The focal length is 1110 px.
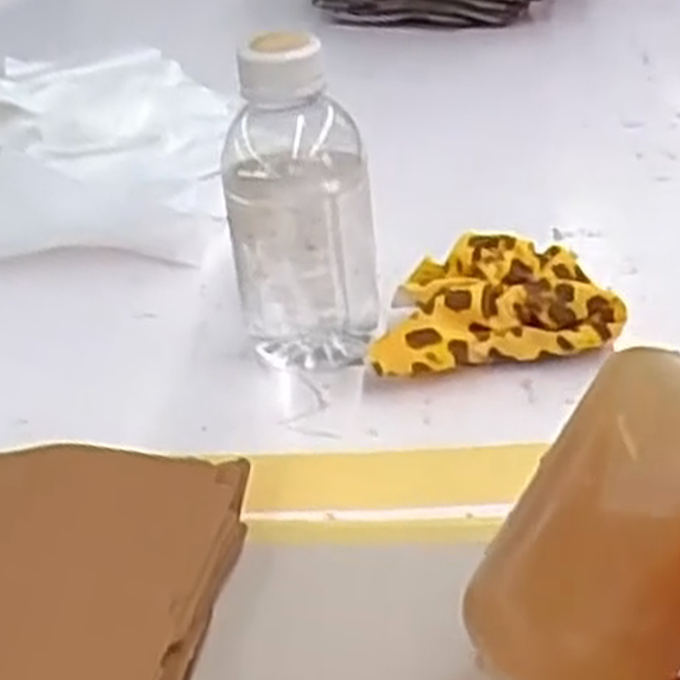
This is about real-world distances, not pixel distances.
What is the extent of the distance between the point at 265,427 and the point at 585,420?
240mm

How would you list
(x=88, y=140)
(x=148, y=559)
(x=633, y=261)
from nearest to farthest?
1. (x=148, y=559)
2. (x=633, y=261)
3. (x=88, y=140)

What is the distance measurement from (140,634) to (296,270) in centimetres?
19.3

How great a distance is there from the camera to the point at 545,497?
0.299 m

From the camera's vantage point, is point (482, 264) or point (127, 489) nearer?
point (127, 489)

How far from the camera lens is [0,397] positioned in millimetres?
552

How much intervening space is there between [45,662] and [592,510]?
0.680 ft

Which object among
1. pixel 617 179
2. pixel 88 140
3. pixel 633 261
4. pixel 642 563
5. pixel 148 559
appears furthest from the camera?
pixel 88 140

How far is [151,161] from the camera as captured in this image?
0.817m

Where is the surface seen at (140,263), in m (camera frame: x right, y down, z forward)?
(-0.122, -0.047, 0.679)

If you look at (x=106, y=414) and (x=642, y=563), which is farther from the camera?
(x=106, y=414)

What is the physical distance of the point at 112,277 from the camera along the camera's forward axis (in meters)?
0.660

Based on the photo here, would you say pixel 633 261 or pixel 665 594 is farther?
pixel 633 261

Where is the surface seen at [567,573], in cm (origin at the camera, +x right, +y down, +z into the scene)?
(5.8, 5.9, 28.3)

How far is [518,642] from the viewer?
28.3 centimetres

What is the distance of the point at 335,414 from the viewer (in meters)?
0.529

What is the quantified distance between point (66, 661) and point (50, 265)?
332mm

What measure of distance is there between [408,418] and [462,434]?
29 millimetres

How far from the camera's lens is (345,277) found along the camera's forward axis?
0.534m

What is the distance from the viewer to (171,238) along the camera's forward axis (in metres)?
0.678

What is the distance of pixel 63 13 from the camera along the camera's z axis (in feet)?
4.518

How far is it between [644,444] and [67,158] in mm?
613

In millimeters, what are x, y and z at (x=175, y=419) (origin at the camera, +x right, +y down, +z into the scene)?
(-80, 39, 540)
